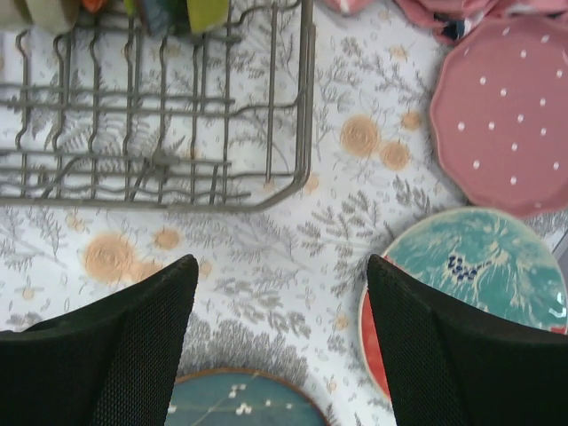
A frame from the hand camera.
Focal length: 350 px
Is it more than 8 inches from the camera to the pink dotted plate seen at (501,111)? (Y/N) -> Y
Let me know the depth of pixel (324,348). -> 13.7 inches
Distance of pixel (351,96) relative to the pink dotted plate seen at (501,111)? -> 6.0 inches
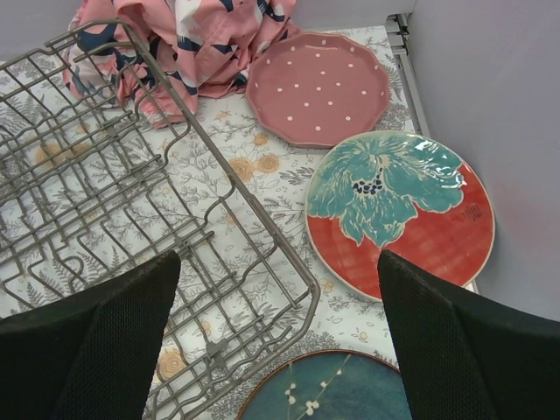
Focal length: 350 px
Is it more than 30 inches from the camera to the teal plate seen at (328,389)? (Y/N) -> N
Let me know the depth of the flower plate seen at (398,210). -> 16.2 inches
Distance of pixel (208,166) relative to pixel (311,108)? -> 6.3 inches
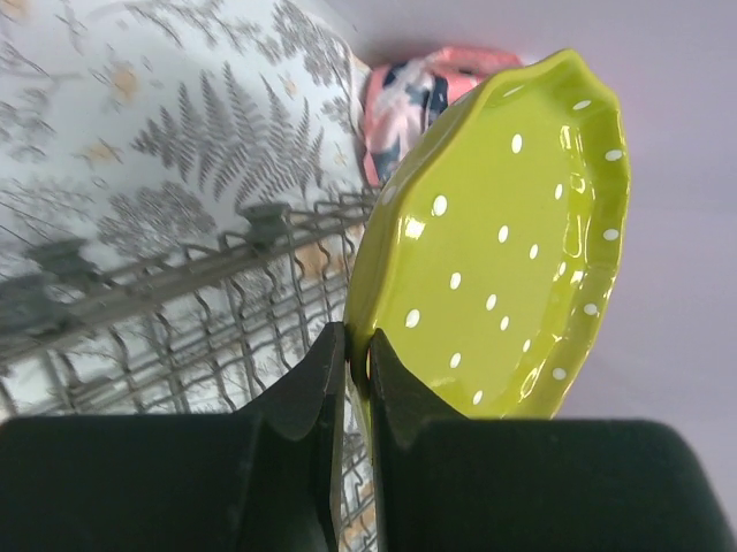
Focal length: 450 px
Is it more than 60 inches from the camera to pixel (644,296)? (Y/N) -> N
Let me know the depth of the plate seen at (495,252). -> 7.9 inches
Distance of pixel (229,270) relative to the plate seen at (495,252)? -> 7.9 inches
